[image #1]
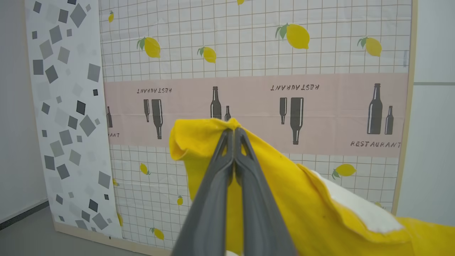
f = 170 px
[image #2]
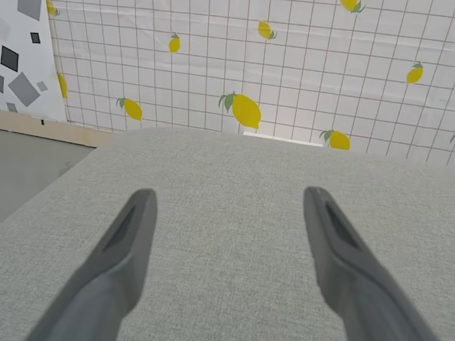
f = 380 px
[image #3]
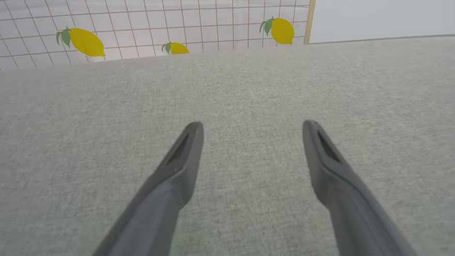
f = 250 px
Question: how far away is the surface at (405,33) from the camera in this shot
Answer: 105.8 cm

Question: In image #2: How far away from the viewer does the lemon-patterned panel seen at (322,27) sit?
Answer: 85.9 cm

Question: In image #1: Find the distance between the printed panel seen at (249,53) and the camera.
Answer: 66.1 cm

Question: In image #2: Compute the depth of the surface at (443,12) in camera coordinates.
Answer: 79.4 cm

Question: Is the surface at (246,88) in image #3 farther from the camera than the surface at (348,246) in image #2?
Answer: yep

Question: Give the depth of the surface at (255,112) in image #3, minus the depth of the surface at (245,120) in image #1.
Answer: -50.9 cm

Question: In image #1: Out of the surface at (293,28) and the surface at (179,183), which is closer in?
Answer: the surface at (293,28)

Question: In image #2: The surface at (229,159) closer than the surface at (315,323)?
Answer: nope

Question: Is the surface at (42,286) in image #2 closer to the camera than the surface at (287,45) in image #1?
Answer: yep

